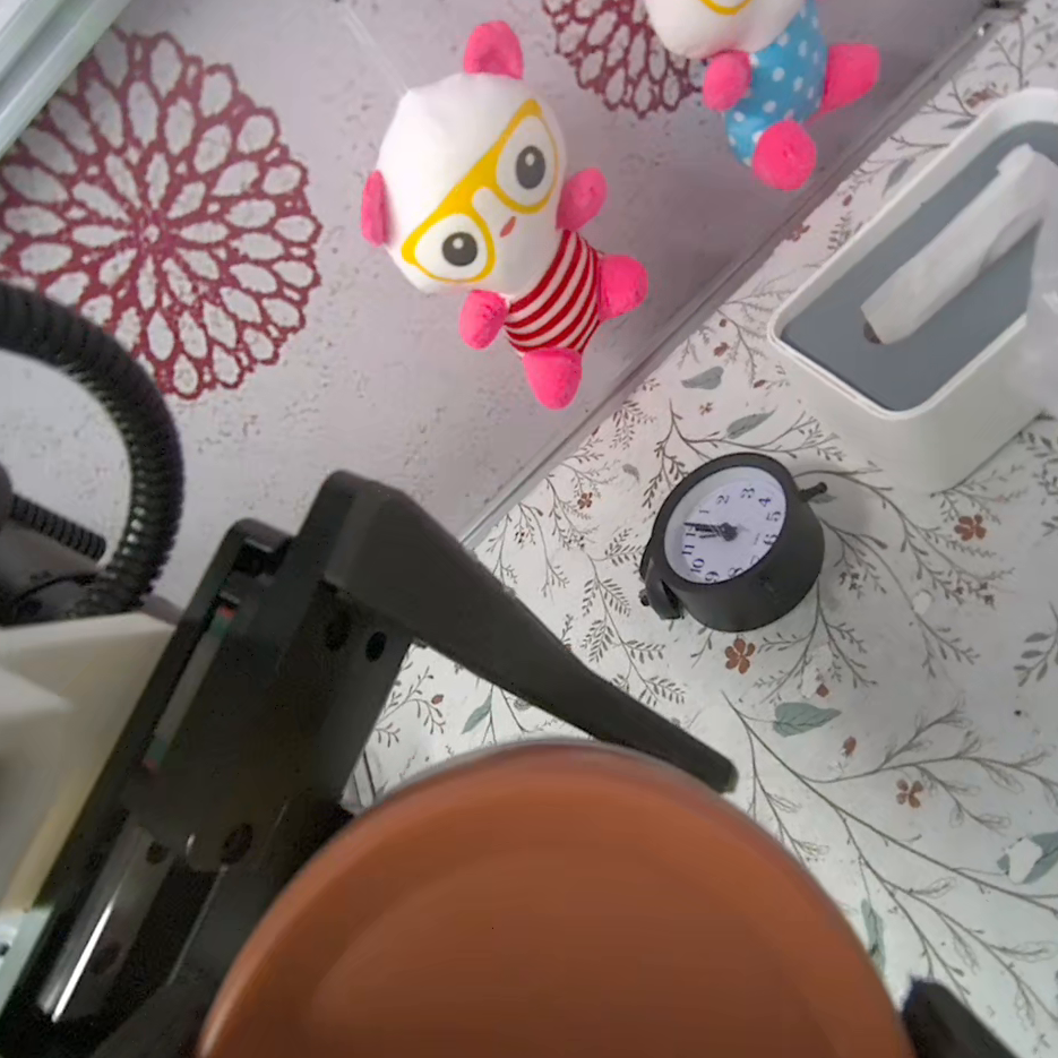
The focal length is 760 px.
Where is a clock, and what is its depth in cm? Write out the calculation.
Pixel: (734, 545)
Opposite edges: (716, 629), (755, 454)
Size in the image = √((755 - 716)² + (629 - 454)²) = 179 px
True size ≈ 9.3 cm
Distance from the camera = focal length · true size / size in the image = 760 · 9.3 / 179 = 39.5 cm
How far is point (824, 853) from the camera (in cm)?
34.0
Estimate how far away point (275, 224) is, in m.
0.51
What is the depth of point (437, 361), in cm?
60.6
